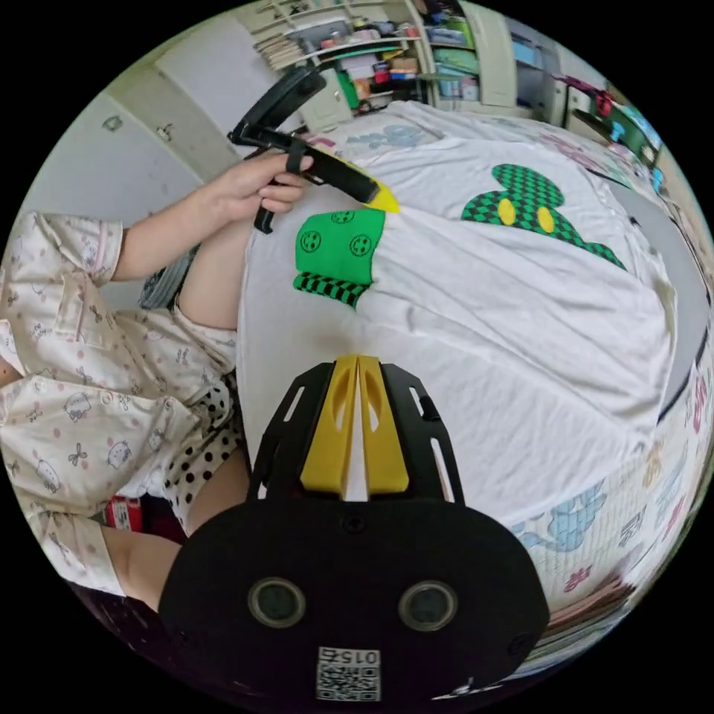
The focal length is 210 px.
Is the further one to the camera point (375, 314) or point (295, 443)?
point (375, 314)

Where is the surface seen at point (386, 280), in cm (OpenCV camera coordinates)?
(3.2, -7.9, 19.3)

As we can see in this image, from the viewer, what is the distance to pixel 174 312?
1.170ft

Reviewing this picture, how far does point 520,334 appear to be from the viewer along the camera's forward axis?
16.5cm

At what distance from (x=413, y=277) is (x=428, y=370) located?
9.1 cm

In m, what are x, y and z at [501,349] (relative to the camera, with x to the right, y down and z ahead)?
(0.140, -0.011, 0.169)

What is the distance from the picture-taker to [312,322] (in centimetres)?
22.2

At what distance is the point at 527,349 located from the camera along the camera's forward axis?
162 mm

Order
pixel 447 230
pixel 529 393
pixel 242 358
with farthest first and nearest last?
pixel 242 358
pixel 447 230
pixel 529 393

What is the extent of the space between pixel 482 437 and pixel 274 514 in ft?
0.605

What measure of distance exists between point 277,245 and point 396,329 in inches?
10.15

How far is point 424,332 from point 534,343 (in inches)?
4.59

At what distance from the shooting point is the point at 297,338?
226 mm

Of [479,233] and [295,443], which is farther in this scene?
[479,233]

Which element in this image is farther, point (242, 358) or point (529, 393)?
point (242, 358)

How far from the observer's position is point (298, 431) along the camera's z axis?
7.5 cm

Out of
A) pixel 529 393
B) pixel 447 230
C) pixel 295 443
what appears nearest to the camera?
pixel 295 443

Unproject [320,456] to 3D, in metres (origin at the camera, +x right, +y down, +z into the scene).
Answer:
(-0.012, 0.033, 0.067)

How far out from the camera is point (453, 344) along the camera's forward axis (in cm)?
17.8

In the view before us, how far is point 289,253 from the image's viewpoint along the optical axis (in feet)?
0.926

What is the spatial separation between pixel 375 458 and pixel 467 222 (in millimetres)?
274

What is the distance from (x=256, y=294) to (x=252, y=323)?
0.051 metres

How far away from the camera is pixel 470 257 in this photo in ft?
0.623
